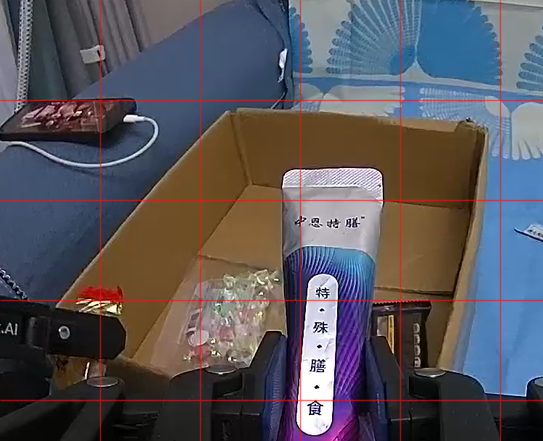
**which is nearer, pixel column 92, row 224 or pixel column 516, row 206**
Pixel column 92, row 224

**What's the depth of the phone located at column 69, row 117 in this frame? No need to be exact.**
57 cm

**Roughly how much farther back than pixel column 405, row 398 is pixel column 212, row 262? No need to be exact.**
46 cm

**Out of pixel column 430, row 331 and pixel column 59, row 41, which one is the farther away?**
Pixel column 59, row 41

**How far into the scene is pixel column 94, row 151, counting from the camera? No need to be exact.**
54 cm

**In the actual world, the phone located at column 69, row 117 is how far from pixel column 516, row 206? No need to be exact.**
52 cm

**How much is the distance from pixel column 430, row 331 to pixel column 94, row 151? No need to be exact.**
37 cm

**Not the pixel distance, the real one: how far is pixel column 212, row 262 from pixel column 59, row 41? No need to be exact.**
69 cm

